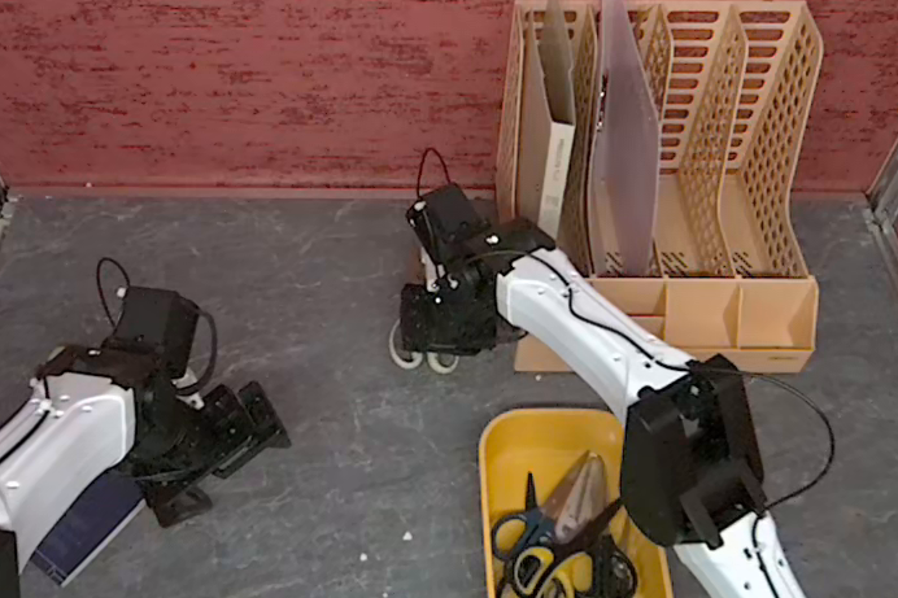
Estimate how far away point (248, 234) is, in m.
1.197
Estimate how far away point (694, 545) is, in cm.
68.7
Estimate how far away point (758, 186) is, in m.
1.181
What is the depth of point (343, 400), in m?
1.042
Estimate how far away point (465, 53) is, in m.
1.109
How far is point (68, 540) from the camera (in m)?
0.923
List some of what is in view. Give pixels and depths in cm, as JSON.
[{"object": "translucent purple document folder", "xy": [626, 225], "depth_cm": 119.0}]
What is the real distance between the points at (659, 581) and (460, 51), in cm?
62.1
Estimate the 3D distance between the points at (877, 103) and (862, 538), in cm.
54.4
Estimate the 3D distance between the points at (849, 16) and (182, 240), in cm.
83.2
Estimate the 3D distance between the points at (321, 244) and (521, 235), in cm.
41.9
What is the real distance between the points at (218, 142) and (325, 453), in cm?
44.7
